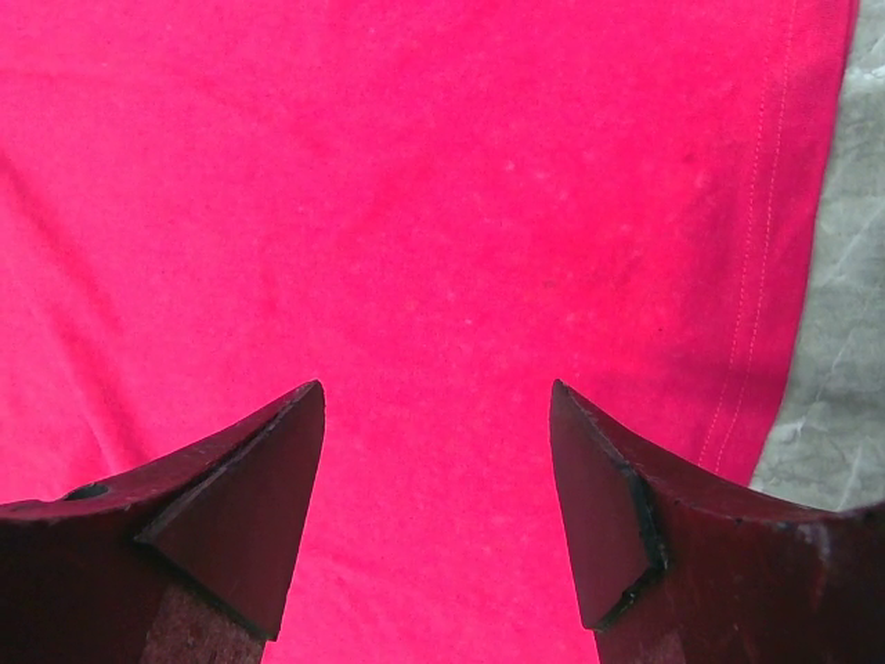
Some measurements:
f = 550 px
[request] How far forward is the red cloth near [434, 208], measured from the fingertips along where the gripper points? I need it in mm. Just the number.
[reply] 106
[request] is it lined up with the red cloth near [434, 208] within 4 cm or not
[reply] yes
